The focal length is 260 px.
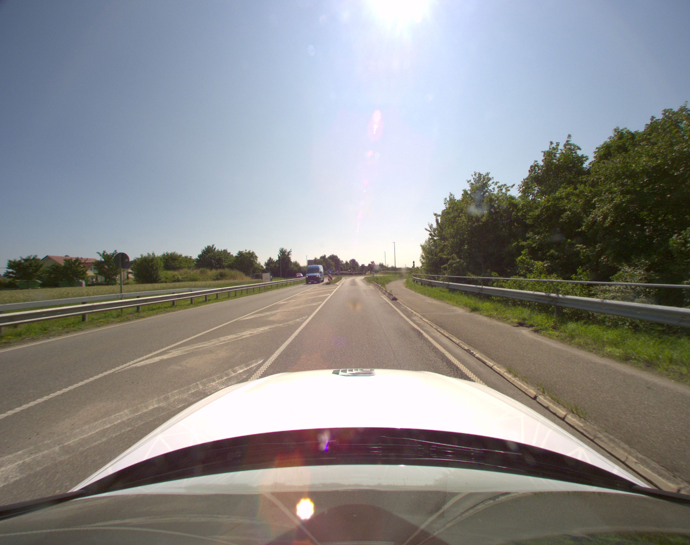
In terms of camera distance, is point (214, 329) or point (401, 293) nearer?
point (214, 329)

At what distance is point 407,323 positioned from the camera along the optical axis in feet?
24.4

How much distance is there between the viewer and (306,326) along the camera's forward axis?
7261 mm

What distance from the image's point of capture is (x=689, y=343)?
4.14m

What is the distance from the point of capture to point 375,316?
863 cm

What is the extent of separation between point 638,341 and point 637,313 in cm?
66

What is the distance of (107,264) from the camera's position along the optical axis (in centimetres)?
6631

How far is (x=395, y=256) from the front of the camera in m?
63.1

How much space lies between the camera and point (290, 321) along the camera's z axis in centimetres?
797

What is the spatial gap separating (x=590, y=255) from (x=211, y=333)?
1082 cm

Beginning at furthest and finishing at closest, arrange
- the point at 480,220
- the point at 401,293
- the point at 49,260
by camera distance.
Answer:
1. the point at 49,260
2. the point at 401,293
3. the point at 480,220

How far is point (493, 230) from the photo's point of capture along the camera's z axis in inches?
627

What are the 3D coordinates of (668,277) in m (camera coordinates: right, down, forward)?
(7.00, 0.14, 5.66)

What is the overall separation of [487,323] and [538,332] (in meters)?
1.31

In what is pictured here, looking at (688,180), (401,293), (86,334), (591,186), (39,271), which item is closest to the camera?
(688,180)

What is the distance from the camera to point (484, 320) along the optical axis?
7.59 meters

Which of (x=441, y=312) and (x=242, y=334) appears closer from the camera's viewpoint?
(x=242, y=334)

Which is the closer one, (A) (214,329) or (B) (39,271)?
(A) (214,329)

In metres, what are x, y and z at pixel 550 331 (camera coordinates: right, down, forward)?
(4.43, 1.31, 5.70)

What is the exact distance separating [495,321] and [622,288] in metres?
2.74

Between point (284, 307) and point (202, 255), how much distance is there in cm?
6966

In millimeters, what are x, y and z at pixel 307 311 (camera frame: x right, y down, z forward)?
(-1624, 1538, 9892)

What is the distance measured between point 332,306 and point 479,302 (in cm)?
607
